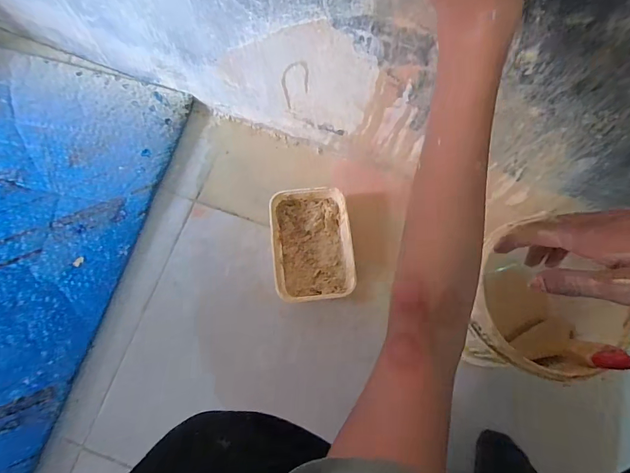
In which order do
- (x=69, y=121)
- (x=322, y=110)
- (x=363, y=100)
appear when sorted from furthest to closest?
(x=69, y=121)
(x=322, y=110)
(x=363, y=100)

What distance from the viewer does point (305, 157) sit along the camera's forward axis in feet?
2.19

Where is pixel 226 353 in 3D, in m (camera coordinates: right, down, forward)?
(-0.135, 0.177, 0.568)

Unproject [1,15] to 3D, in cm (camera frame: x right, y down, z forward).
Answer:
(-53.7, -37.7, 65.4)

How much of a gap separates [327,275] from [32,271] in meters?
0.46

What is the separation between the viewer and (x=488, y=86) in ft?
0.85

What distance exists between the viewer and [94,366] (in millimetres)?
560

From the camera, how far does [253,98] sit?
0.60 meters

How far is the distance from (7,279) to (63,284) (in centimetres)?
8.3

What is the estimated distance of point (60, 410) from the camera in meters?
0.54

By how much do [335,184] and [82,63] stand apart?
1.636 feet

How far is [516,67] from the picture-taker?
1.239 feet

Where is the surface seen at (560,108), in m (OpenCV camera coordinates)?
(0.257, -0.134, 0.399)

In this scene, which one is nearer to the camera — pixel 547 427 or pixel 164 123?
pixel 547 427

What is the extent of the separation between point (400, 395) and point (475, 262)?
0.412 ft

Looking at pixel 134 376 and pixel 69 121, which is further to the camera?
pixel 69 121

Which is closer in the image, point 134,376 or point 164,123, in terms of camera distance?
point 134,376

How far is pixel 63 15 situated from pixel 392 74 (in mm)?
532

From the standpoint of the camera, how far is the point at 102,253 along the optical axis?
1.940 ft

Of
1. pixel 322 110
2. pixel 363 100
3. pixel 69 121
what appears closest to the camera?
pixel 363 100

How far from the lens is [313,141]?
2.179ft

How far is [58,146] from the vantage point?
0.63 metres

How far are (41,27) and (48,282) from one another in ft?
1.41
